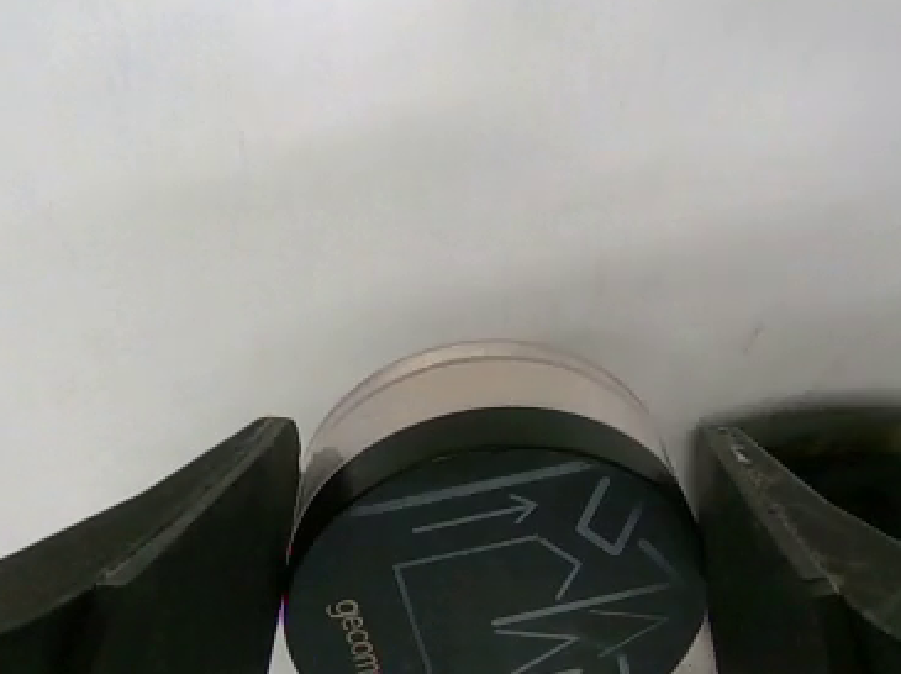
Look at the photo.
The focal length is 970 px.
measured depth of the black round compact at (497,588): 13.0 centimetres.
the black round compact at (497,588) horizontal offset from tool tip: Right: 0.1 centimetres.
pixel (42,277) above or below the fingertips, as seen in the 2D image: Above.
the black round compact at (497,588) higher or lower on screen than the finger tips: Lower.
